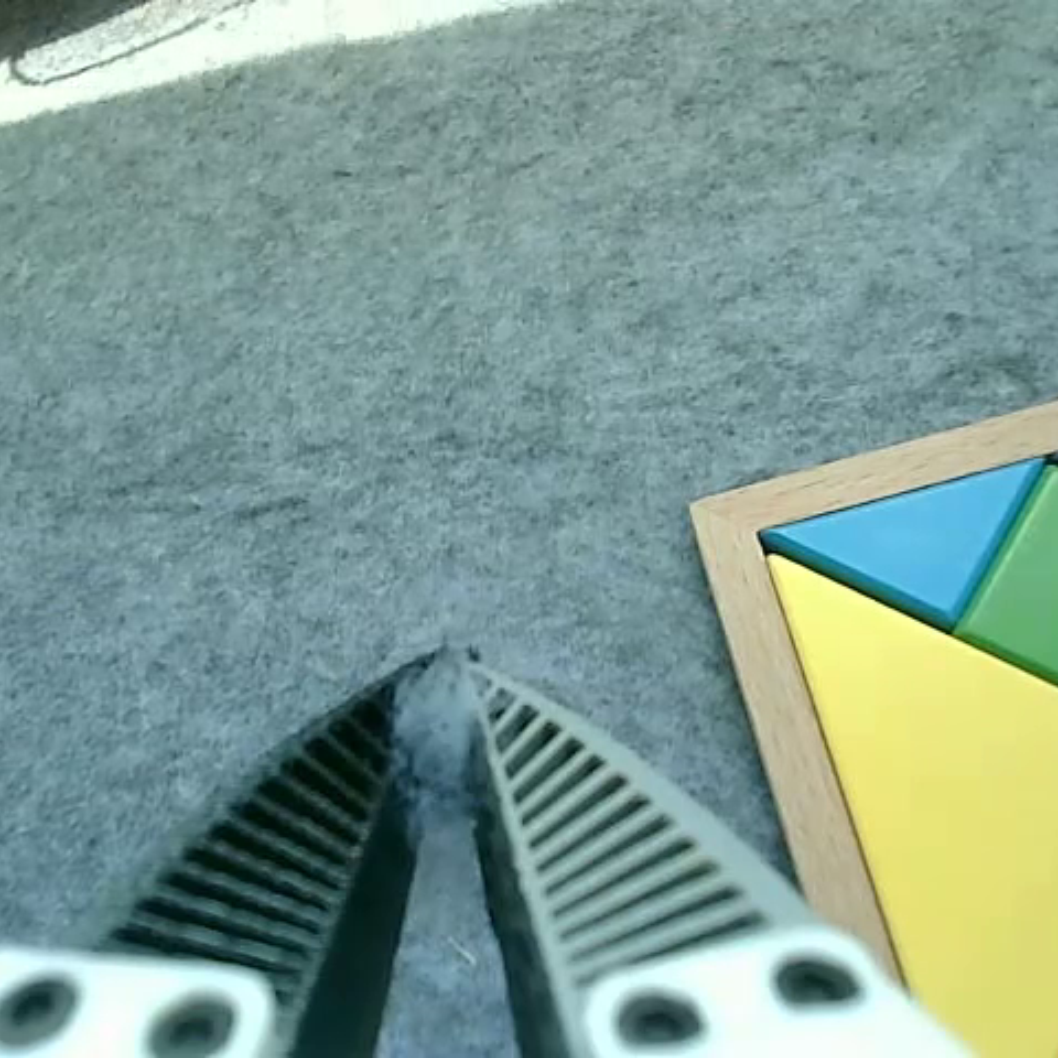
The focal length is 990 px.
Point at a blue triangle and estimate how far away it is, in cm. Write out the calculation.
Location: (915, 549)
Edges: (900, 496), (935, 624)
Apparent size = √((935 − 900)² + (624 − 496)²) = 133 px
Actual size ≈ 2.3 cm
Depth = focal length × actual size ÷ apparent size = 990 × 2.3 ÷ 133 = 17.1 cm
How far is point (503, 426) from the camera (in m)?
0.211
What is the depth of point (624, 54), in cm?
25.2
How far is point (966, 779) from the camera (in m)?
0.151
